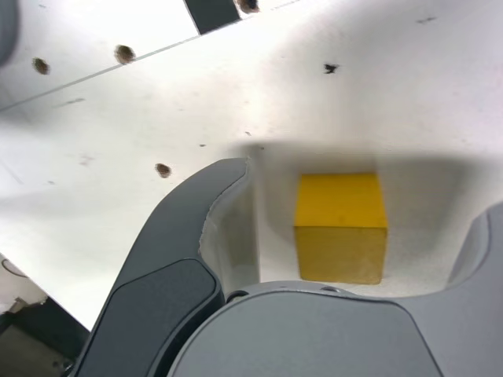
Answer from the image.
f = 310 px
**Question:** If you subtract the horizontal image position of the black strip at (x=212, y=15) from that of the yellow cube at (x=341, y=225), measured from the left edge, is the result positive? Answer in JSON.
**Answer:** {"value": "yes"}

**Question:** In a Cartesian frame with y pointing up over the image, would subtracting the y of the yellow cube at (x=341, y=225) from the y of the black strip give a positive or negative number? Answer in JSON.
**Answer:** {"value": "positive"}

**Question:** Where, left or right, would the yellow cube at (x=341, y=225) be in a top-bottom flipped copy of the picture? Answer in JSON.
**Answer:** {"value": "right"}

